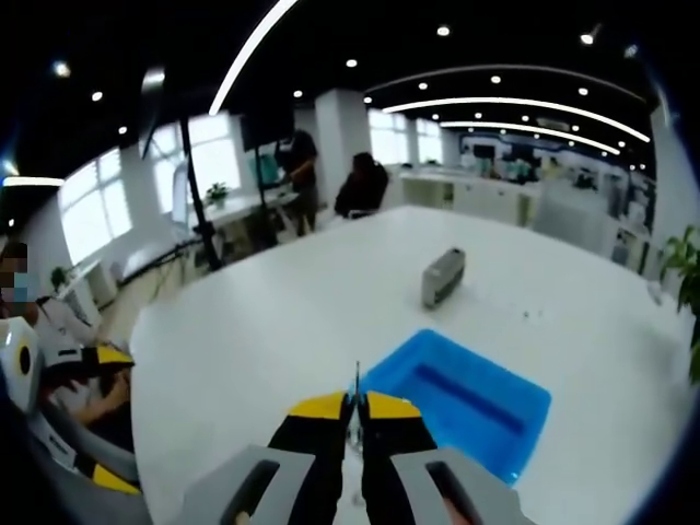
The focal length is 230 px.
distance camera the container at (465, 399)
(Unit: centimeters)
21.0
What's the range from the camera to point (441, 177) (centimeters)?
257.8
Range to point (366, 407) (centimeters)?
8.7
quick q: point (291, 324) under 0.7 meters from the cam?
Yep
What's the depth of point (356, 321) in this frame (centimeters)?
36.4
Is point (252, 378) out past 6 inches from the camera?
Yep
